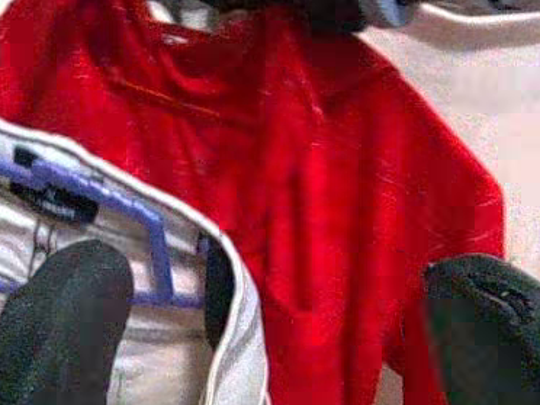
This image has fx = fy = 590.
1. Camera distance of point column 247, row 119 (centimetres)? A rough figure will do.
Approximately 32 centimetres
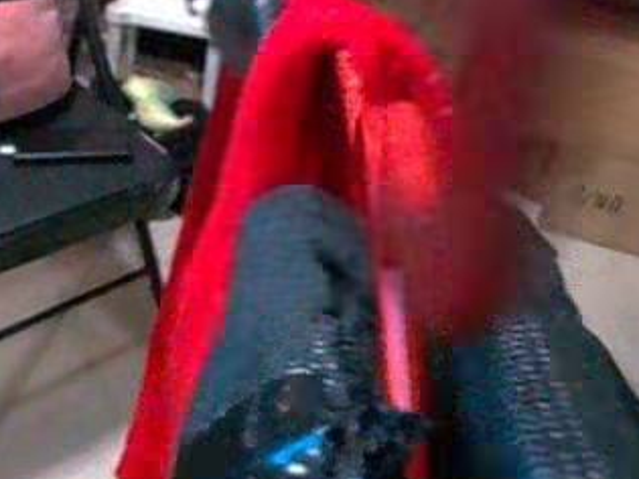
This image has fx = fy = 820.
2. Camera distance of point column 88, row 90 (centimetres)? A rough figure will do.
Approximately 105 centimetres
